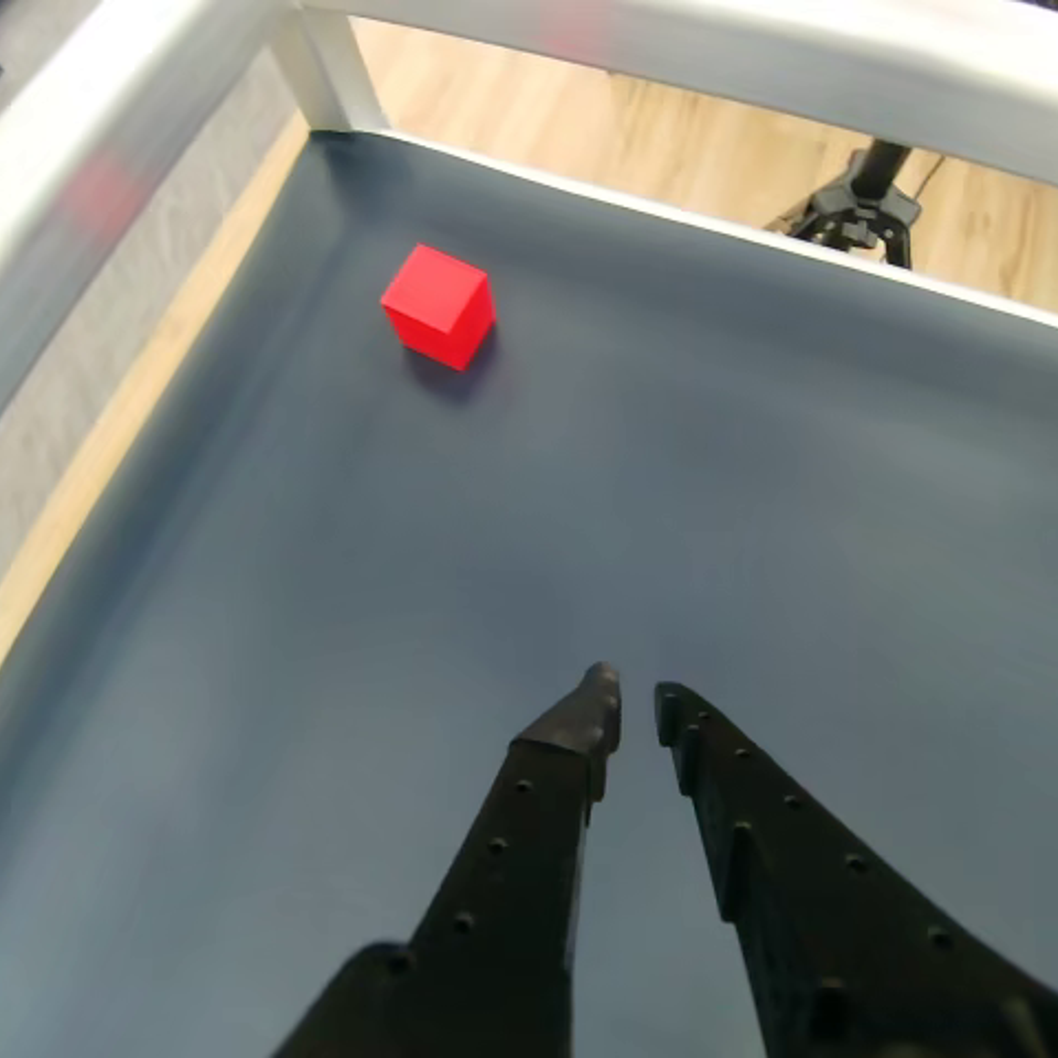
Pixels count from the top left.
The z-distance from the camera to the red cube is 203 mm.
The distance of the red cube located at (439, 305) from the metal frame rail located at (799, 58) is about 136 mm.
From the image, the width of the red cube is estimated at 42 mm.
From where the picture was taken, the metal frame rail is about 159 mm away.
